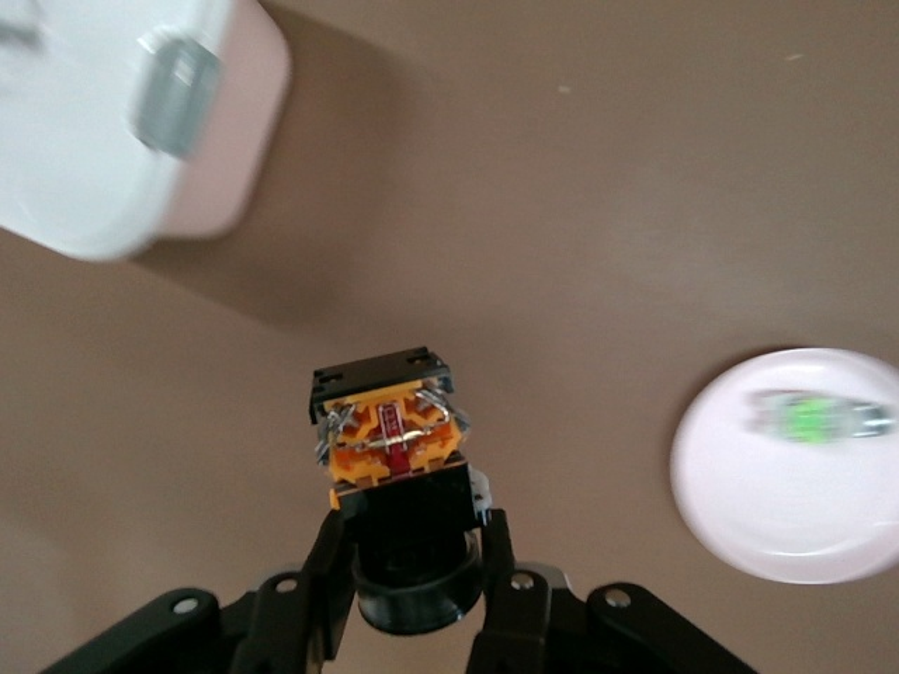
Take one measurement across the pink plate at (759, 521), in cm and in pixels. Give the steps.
Physical size ≈ 18.2 cm
Edges: (784, 351), (784, 582)
Size in pixels = 582 − 351 = 231 px
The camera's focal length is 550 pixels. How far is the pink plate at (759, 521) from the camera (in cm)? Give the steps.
Depth = focal length × physical size / size in pixels = 550 × 18.2 / 231 = 43.3 cm
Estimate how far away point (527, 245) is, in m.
0.45
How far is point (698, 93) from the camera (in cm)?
41.4
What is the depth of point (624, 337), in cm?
44.1
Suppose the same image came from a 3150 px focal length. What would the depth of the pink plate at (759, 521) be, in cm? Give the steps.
Depth = focal length × physical size / size in pixels = 3150 × 18.2 / 231 = 248.2 cm
